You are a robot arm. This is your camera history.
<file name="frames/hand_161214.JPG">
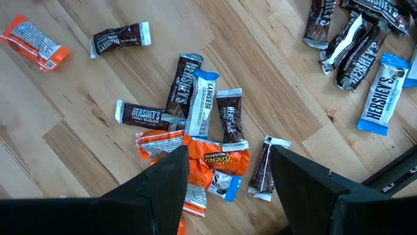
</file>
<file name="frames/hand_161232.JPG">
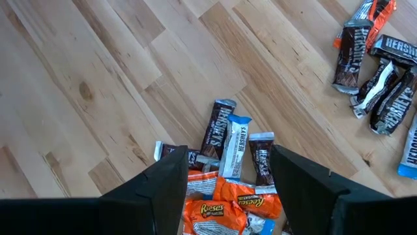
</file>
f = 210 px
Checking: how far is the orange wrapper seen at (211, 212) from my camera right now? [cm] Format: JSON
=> {"value_cm": 25.3}
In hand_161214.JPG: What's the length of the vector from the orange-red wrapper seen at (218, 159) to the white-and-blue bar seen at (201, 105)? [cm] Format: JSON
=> {"value_cm": 6.7}
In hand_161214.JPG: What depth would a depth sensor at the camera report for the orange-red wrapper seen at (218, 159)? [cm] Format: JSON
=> {"value_cm": 25.5}
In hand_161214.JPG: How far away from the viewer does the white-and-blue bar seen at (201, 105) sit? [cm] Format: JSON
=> {"value_cm": 25.1}
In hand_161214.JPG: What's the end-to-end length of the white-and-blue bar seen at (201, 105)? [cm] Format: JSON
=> {"value_cm": 7.9}
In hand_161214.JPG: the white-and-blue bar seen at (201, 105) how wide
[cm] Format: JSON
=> {"value_cm": 2.7}
